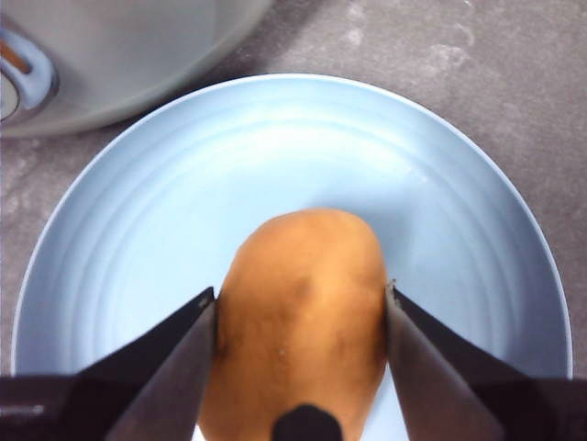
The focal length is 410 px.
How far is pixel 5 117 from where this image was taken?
0.14m

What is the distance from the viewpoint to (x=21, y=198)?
0.20 metres

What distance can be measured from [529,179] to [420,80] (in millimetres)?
66

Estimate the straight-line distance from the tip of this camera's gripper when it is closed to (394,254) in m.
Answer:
0.06

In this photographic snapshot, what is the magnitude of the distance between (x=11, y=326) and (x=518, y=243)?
0.709 feet

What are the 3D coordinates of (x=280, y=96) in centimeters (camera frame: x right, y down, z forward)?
(-0.9, -5.2, 17.6)

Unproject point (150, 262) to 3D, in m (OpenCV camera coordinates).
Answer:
(-0.065, 0.019, 0.180)

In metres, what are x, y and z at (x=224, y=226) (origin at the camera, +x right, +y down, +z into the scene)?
(-0.034, 0.003, 0.181)

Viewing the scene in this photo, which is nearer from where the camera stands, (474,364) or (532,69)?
(474,364)

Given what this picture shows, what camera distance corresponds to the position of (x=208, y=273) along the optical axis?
0.583 ft

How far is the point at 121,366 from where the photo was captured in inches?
3.27

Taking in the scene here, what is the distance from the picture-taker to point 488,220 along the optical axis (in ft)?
0.54

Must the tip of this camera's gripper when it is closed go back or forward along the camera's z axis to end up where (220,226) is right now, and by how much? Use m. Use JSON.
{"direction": "forward", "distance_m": 0.048}

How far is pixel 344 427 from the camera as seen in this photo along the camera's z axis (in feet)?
0.35

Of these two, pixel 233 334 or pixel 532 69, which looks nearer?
pixel 233 334

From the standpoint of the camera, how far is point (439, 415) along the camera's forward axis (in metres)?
0.09

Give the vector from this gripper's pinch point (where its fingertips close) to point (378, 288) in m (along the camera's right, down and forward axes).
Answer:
(0.023, -0.005, -0.011)

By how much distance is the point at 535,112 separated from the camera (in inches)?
7.35

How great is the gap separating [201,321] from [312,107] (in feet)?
0.35

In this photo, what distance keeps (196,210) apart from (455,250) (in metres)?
0.11

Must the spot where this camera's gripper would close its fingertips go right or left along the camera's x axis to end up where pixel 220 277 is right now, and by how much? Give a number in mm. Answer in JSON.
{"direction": "left", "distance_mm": 34}

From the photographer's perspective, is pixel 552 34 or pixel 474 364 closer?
pixel 474 364

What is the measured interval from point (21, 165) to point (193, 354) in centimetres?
15.7

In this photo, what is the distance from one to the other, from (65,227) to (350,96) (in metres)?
0.13

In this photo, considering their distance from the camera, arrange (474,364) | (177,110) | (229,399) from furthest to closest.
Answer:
1. (177,110)
2. (229,399)
3. (474,364)

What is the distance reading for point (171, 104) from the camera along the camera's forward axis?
0.564 ft

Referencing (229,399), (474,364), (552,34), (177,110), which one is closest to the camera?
(474,364)
